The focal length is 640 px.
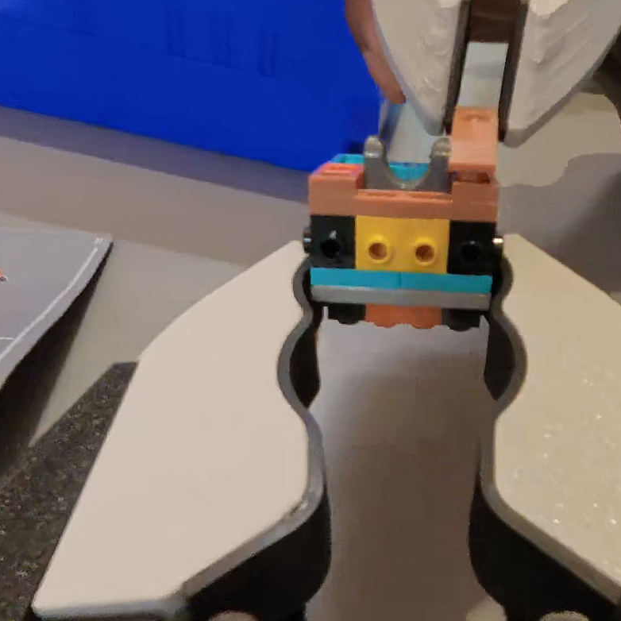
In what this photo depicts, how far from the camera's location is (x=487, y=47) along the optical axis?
1.785ft

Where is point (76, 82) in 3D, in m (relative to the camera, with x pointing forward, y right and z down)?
(0.352, -0.117, -0.120)

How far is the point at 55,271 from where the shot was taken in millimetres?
265

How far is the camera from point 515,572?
0.228 feet

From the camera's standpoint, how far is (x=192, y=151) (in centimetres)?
36.1

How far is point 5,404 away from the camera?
22.6 cm

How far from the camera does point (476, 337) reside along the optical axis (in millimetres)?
263

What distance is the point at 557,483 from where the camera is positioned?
0.071 meters

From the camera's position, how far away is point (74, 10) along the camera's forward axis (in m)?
0.321

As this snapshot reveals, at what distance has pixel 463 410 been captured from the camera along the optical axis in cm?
23.3

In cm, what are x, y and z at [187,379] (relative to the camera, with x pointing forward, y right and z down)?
(9.3, -1.6, 0.9)
